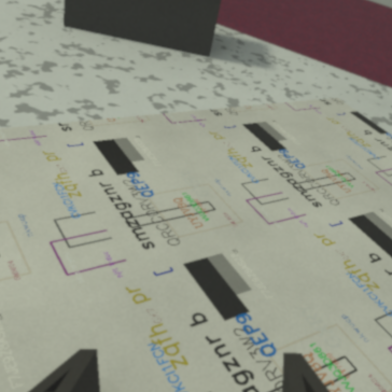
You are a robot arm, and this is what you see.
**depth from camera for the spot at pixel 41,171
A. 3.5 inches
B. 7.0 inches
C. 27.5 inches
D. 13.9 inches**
B

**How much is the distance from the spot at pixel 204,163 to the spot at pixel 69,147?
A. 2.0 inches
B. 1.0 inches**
A

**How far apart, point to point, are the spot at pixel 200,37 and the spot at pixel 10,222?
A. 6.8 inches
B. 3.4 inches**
A

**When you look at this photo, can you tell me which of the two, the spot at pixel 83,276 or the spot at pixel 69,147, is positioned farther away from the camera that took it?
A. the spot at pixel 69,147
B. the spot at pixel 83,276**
A

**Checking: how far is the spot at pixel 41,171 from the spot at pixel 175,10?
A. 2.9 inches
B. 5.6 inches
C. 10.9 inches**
B

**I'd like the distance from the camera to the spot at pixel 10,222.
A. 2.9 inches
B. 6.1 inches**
B

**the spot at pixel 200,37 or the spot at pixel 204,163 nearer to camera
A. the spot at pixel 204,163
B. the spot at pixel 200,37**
A

